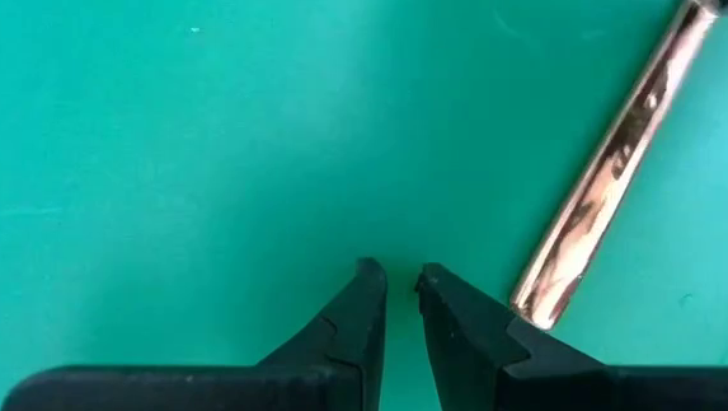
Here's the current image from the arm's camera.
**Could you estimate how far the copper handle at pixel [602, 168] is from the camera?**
Around 11.3 centimeters

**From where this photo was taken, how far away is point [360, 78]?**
Around 10.6 centimeters

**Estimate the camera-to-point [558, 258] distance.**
Around 11.1 centimeters

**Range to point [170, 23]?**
Around 10.0 centimeters

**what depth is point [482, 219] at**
Around 11.1 centimeters

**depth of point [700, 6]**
Around 11.6 centimeters

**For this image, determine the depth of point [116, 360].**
Around 9.7 centimeters

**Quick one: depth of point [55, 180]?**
Around 9.5 centimeters

